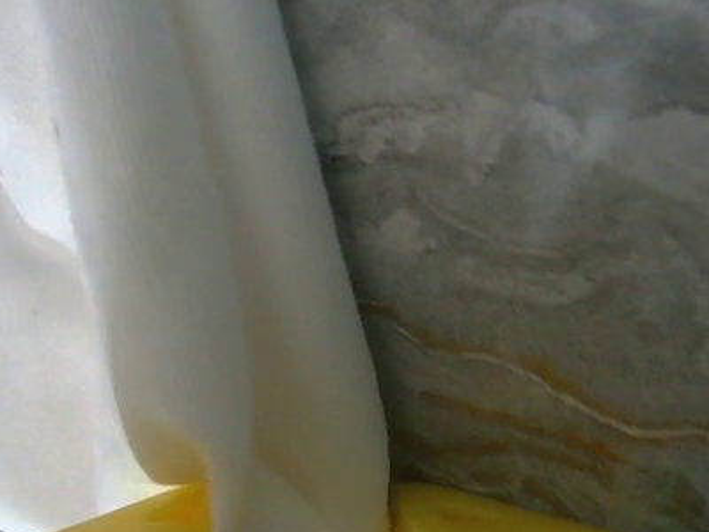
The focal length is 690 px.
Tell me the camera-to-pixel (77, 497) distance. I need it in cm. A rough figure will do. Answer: 13 centimetres
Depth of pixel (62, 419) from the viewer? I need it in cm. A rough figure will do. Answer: 13 centimetres
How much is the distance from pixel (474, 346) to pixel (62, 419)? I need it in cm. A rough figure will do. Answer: 9 centimetres
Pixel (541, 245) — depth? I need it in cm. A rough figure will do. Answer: 6 centimetres
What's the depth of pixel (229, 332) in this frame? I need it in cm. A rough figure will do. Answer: 8 centimetres
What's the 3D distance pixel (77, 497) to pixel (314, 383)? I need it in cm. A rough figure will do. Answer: 8 centimetres
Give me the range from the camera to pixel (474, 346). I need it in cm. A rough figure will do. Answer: 7 centimetres
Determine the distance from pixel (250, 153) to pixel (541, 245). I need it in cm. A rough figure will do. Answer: 3 centimetres
